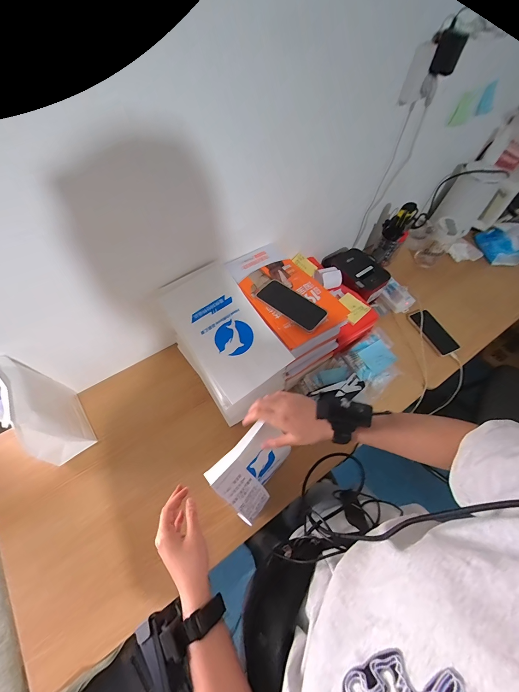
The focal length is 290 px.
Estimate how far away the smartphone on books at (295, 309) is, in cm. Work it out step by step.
Endpoints: (263, 286), (320, 323)
Real span ≈ 15.1 cm
Span in pixels = √((320 - 263)² + (323 - 286)²) = 68 px
Distance from the camera = focal length × real span / span in pixels = 290 × 15.1 / 68 = 64.4 cm
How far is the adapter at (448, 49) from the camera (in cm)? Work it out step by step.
Endpoints: (457, 30), (436, 76)
Real span ≈ 9.8 cm
Span in pixels = √((457 - 436)² + (76 - 30)²) = 51 px
Distance from the camera = focal length × real span / span in pixels = 290 × 9.8 / 51 = 55.7 cm
